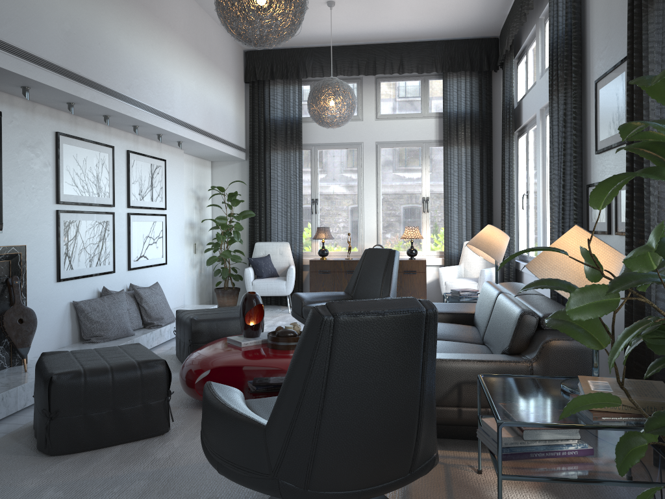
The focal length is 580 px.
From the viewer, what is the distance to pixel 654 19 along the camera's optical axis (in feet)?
8.03

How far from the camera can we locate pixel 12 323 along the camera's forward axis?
3.50 metres

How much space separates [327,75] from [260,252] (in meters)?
2.38

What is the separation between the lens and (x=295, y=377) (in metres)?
1.60

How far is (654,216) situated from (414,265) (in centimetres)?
432

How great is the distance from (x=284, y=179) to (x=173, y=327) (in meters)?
2.74

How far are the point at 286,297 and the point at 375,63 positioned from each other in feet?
10.4

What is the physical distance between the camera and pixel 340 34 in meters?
6.89

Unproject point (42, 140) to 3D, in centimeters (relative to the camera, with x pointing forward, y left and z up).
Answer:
(402, 202, 60)

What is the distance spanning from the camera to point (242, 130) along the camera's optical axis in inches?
291

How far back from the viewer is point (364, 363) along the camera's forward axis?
159cm

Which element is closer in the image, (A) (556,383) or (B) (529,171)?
(A) (556,383)

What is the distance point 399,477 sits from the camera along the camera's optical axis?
178cm

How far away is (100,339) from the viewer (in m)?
4.38

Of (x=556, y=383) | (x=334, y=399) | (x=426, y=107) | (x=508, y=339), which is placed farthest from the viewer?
(x=426, y=107)

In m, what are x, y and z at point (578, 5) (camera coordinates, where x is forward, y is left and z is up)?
(3.89, -1.66, 1.49)

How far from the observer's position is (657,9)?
2.44m

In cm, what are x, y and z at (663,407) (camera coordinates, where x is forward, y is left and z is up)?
(176, -101, -55)

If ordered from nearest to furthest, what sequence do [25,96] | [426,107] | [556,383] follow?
[556,383]
[25,96]
[426,107]

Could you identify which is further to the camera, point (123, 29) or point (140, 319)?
point (140, 319)

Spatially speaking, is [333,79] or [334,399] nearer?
[334,399]

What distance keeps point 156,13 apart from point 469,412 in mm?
4168

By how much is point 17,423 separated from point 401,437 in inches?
91.3
